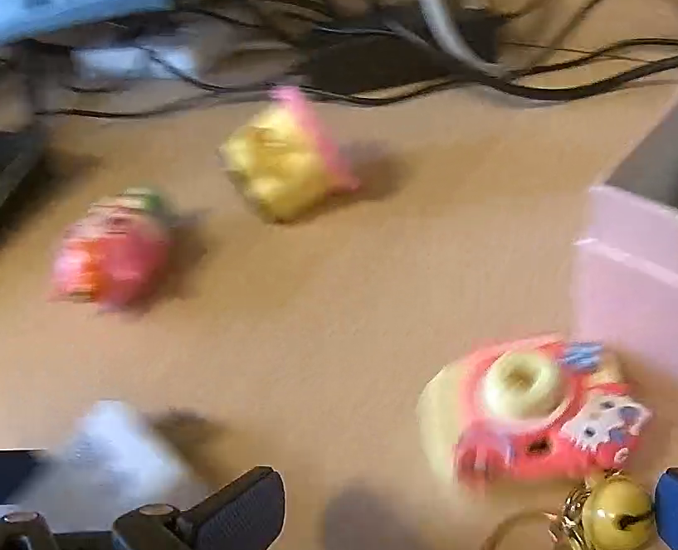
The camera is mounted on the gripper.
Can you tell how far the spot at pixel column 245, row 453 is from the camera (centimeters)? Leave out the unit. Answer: 19.0
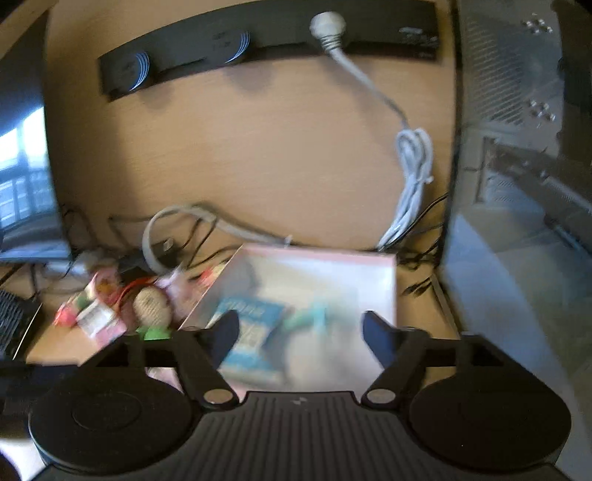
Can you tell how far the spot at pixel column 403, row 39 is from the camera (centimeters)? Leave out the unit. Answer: 21.3
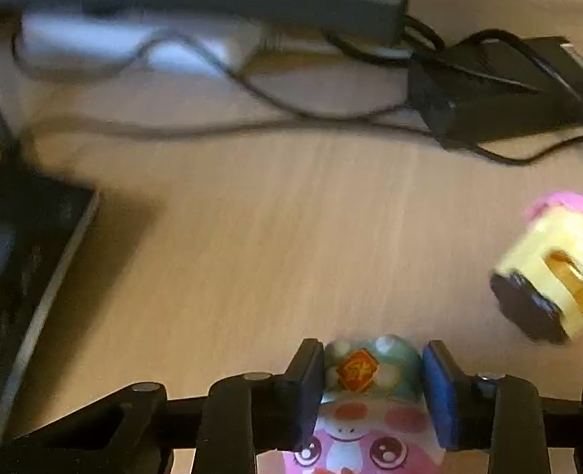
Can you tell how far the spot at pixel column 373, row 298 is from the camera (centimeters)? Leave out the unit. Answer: 20.9
